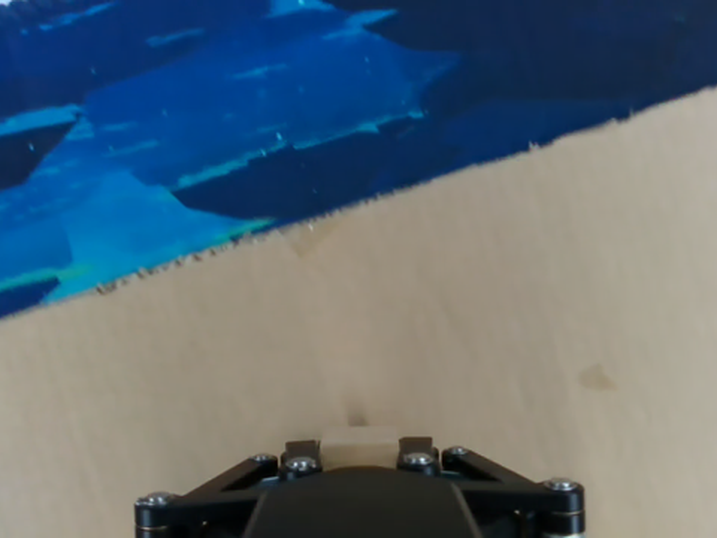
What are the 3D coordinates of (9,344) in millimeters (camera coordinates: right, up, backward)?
(-151, -33, -294)

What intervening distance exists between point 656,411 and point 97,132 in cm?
27.3

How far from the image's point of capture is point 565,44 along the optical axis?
0.297m

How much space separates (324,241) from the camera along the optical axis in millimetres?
294

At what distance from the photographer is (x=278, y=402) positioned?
0.966ft

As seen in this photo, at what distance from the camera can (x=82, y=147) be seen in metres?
0.295

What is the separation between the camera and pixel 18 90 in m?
0.295

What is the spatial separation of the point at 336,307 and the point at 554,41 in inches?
5.93

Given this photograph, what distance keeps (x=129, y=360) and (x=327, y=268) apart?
95mm

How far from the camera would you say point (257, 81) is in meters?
0.296

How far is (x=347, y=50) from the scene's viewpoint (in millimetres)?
296

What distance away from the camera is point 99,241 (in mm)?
296

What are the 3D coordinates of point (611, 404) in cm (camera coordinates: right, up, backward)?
(11.1, -5.9, -29.5)

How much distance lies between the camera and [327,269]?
0.295 metres

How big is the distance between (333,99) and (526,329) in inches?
5.17

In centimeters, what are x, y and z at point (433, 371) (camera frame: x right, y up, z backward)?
(3.3, -4.5, -29.5)

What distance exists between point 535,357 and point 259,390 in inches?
4.80

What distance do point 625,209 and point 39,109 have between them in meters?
0.258
